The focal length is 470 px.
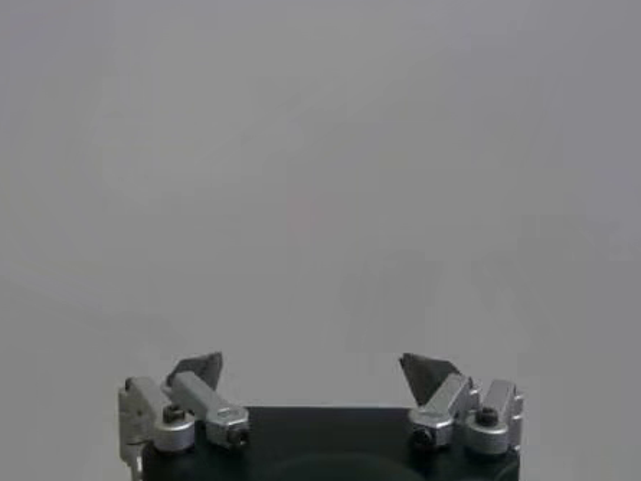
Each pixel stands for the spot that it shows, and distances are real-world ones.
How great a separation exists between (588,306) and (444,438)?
354mm

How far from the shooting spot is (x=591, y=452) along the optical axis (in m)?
0.418

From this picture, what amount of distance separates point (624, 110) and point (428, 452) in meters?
0.429

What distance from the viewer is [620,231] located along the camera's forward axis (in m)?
0.437

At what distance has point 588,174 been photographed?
44.5cm

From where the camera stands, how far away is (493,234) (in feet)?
1.489

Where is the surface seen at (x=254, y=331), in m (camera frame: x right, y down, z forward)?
(-0.061, 0.083, 0.424)

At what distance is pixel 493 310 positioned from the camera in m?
0.451

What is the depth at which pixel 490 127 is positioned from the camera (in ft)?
1.475

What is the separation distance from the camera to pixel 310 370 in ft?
1.414

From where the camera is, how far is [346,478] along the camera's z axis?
4.96 inches

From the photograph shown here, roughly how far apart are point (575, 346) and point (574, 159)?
170 millimetres

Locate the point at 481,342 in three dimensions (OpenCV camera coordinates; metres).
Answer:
(0.150, 0.096, 0.449)

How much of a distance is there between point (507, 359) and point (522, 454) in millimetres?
85

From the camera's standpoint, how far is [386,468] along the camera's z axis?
0.132 metres

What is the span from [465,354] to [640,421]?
0.148 meters

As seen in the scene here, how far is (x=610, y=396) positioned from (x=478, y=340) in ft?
0.378

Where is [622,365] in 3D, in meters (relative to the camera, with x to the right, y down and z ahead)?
(0.262, 0.109, 0.421)
